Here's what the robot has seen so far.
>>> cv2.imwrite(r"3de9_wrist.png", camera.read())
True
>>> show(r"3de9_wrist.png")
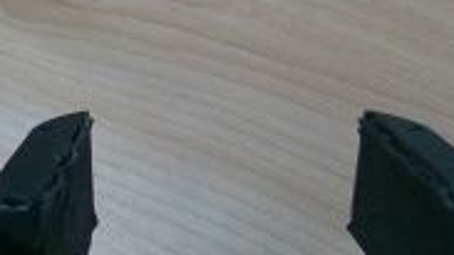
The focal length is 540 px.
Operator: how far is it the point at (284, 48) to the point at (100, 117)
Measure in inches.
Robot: 3 inches
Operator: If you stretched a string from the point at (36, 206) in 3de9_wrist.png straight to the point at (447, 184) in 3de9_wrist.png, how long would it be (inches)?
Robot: 2 inches
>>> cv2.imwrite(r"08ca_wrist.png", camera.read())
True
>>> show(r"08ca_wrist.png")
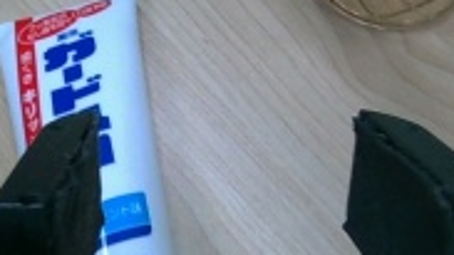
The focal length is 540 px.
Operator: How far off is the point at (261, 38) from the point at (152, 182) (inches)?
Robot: 3 inches
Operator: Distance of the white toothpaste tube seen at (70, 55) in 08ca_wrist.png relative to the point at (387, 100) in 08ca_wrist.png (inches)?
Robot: 5 inches
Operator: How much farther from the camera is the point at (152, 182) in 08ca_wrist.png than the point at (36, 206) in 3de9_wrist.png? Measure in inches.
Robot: 4 inches
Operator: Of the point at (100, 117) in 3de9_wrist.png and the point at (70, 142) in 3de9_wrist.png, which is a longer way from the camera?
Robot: The point at (100, 117) in 3de9_wrist.png
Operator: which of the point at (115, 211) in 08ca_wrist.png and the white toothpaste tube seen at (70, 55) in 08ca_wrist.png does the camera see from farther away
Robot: The white toothpaste tube seen at (70, 55) in 08ca_wrist.png
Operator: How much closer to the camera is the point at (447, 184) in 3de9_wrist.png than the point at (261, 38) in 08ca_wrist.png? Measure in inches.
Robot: 6 inches
